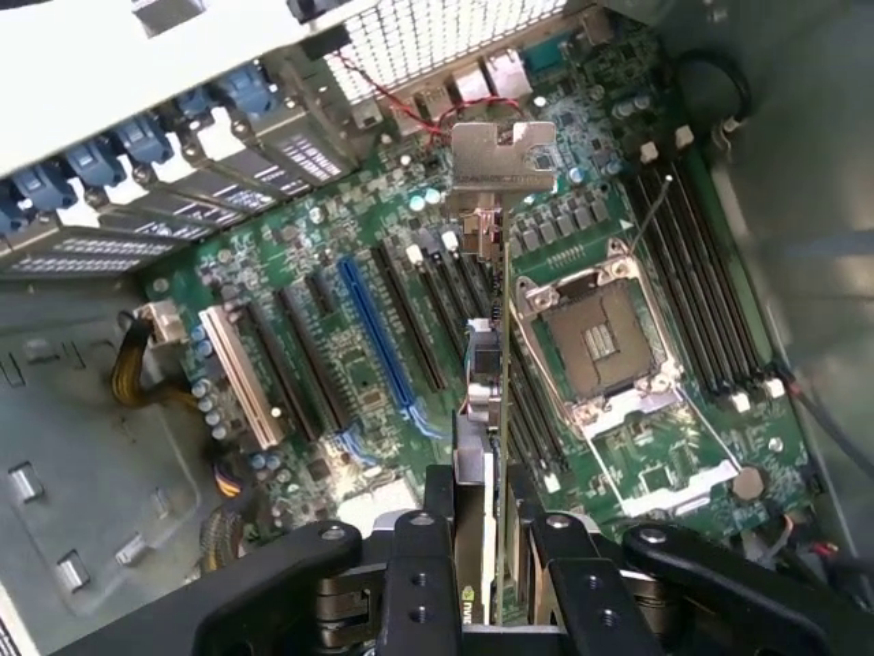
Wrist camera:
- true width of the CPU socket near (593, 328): 0.075 meters
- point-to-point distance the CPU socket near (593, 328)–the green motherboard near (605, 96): 0.128 meters
